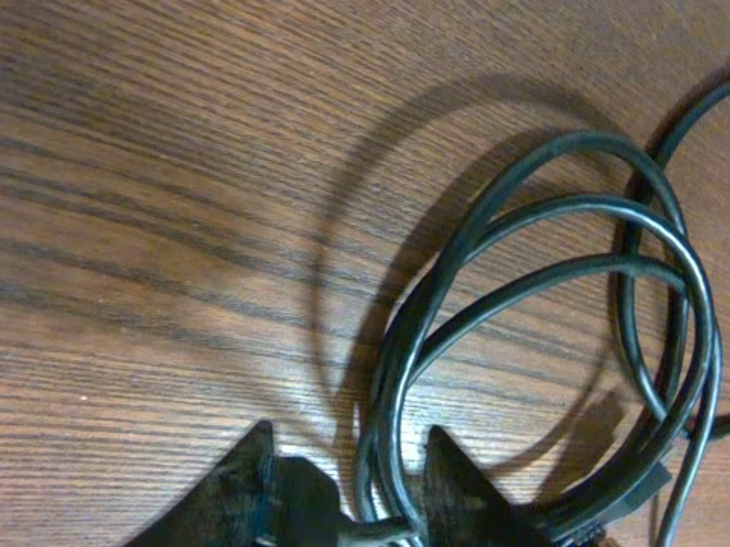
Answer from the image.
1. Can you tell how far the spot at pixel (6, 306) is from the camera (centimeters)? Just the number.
9.8
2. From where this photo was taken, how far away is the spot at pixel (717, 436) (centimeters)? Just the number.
24.1
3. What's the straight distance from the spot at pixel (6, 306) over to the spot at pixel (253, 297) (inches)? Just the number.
2.0
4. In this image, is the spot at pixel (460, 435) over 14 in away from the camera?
No.
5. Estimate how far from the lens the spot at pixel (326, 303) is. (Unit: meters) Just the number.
0.131
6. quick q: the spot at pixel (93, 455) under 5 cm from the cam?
No.
